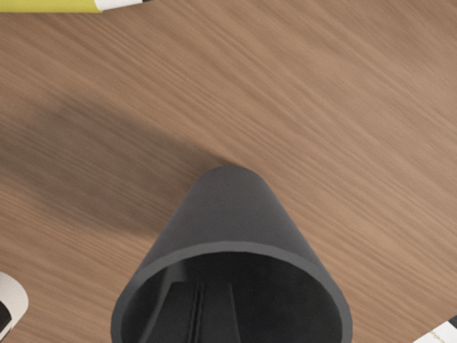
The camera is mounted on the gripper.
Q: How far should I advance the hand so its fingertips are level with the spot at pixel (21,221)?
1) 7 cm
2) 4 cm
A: 1
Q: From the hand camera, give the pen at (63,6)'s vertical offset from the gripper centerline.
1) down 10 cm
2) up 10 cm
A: 2
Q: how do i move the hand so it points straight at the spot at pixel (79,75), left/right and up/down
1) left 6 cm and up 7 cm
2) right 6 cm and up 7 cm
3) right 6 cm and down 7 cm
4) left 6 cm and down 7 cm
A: 1
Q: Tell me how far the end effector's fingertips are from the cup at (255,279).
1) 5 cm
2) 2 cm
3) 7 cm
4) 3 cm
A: 1
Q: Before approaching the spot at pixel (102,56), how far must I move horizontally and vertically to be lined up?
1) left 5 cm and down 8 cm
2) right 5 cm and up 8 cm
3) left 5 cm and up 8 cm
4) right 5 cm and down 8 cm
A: 3
